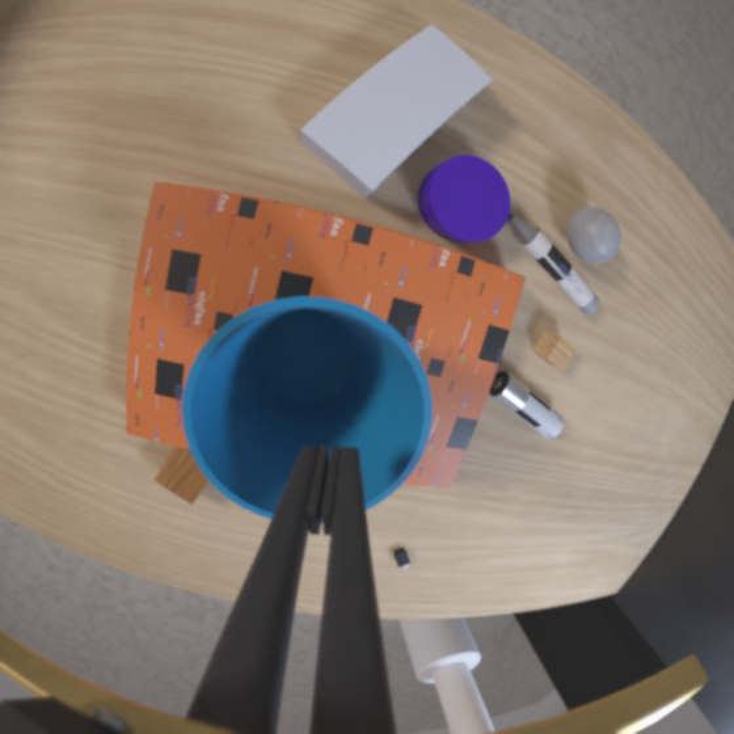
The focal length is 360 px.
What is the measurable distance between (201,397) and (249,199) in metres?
0.108

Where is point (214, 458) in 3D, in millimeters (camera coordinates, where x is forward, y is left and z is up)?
(118, 54, -32)

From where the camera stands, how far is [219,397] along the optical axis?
132 mm

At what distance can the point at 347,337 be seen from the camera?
0.623ft

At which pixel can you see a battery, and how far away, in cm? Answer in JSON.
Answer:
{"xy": [526, 404], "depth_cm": 23.0}

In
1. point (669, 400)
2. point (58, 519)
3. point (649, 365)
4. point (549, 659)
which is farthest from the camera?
point (549, 659)

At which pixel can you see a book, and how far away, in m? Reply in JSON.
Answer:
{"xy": [319, 256], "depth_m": 0.178}

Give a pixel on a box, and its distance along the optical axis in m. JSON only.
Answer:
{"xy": [393, 109], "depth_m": 0.156}

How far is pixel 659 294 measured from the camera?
0.251 metres

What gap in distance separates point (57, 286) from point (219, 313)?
0.129 metres

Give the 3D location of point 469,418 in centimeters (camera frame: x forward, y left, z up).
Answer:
(22.3, -6.6, -3.3)

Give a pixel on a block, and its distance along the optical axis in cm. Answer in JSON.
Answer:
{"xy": [182, 475], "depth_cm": 21.0}

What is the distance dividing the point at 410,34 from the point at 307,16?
67mm

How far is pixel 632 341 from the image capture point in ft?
0.850

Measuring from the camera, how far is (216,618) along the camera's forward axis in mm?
1532

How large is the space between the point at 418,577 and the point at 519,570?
12.3 cm

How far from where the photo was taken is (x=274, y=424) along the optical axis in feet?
0.555

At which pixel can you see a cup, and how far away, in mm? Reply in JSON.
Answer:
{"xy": [304, 399], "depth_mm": 196}

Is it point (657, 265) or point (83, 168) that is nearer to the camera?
point (83, 168)

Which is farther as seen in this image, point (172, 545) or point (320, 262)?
point (172, 545)

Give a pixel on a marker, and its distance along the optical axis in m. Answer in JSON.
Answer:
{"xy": [555, 265], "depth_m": 0.209}

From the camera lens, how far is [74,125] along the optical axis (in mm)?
142

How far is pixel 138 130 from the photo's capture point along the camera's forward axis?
0.155m
